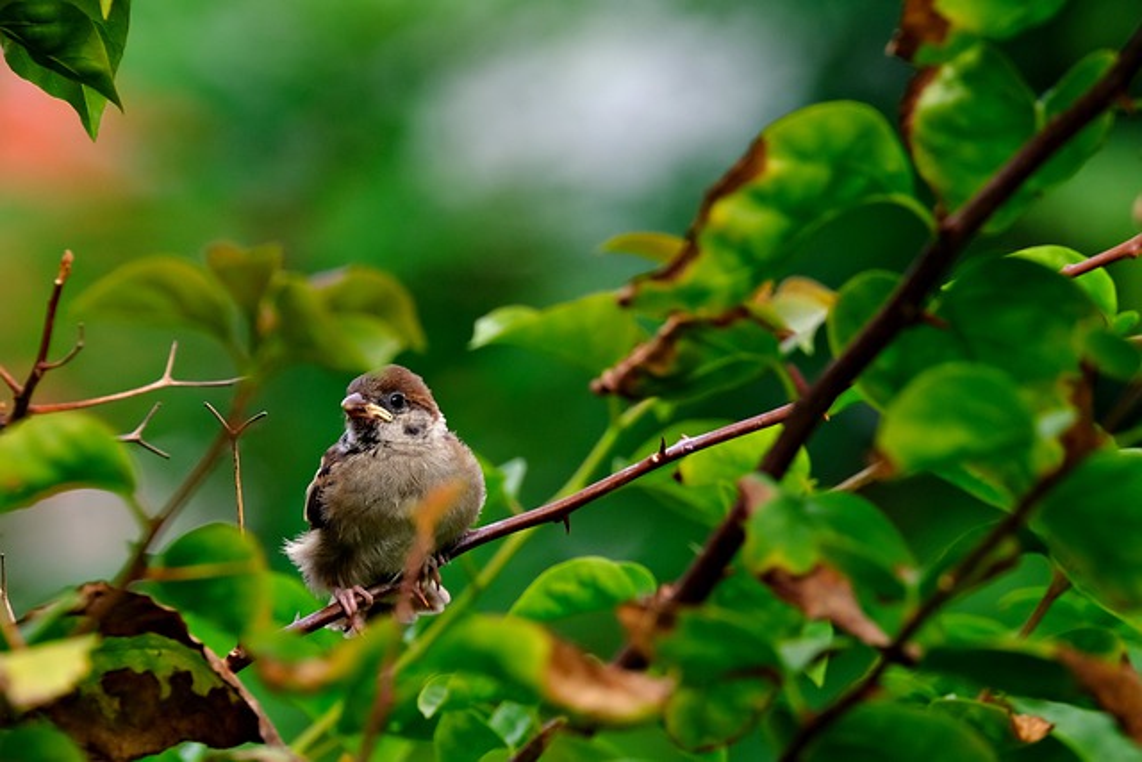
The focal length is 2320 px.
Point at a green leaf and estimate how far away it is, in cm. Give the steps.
Position in the image: (780, 206)
Endpoints: (641, 309), (887, 124)
Size in the image = √((887 - 641)² + (309 - 124)²) = 308 px
True size ≈ 8.7 cm
Depth = focal length · true size / size in the image = 2320 · 8.7 / 308 = 65.5 cm
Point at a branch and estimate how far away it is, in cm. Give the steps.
Position in the image: (548, 511)
Endpoints: (227, 661), (789, 409)
Size in the image = √((789 - 227)² + (661 - 409)²) = 616 px
True size ≈ 21.9 cm
Depth = focal length · true size / size in the image = 2320 · 21.9 / 616 = 82.5 cm
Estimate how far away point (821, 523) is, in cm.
62.3
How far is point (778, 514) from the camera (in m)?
0.613
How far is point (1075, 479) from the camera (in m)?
0.614
